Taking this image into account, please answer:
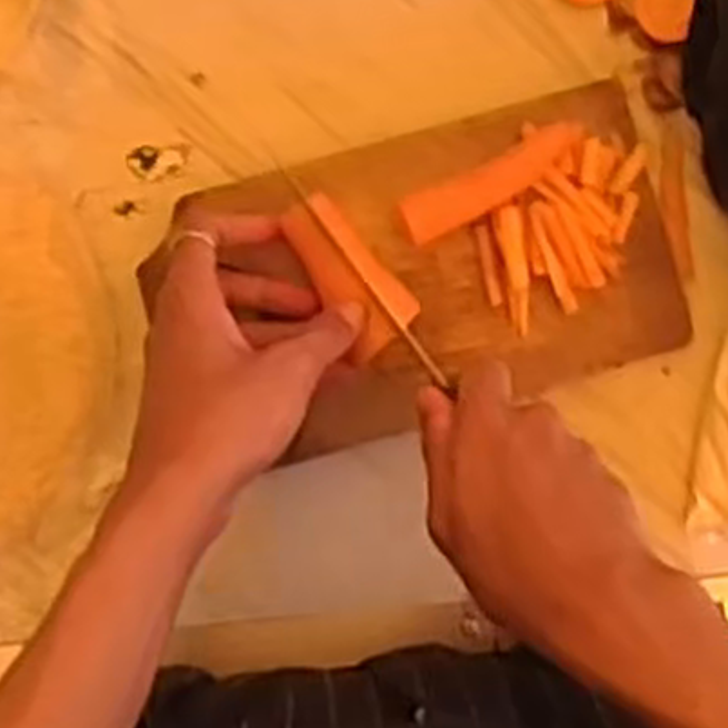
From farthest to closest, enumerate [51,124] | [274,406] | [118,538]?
[51,124] → [274,406] → [118,538]

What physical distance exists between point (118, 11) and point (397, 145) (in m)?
0.147

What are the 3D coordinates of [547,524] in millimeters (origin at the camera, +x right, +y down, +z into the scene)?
(69, 59, 528)

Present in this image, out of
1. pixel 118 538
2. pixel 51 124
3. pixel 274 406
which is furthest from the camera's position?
pixel 51 124

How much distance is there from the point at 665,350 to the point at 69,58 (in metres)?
0.315

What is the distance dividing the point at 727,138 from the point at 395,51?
0.535 ft

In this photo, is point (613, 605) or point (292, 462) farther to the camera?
point (292, 462)

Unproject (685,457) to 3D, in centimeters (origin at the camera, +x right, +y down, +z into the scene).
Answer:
(15.4, 4.4, 67.5)

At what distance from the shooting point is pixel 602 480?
559 millimetres

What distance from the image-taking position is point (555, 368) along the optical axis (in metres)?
0.659

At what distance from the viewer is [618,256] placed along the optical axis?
65.5 centimetres

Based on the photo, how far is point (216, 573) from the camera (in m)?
0.663

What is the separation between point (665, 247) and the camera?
0.665 m

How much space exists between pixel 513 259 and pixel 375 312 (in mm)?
77

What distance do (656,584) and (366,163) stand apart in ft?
0.815

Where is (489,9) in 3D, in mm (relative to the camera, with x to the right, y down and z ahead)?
(62, -173, 669)

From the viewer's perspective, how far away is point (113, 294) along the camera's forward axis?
0.657m

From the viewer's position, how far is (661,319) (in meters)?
0.664

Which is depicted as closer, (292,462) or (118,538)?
(118,538)

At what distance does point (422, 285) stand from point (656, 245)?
112 millimetres

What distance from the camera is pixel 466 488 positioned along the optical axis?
1.816ft

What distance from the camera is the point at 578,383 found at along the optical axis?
26.68 inches
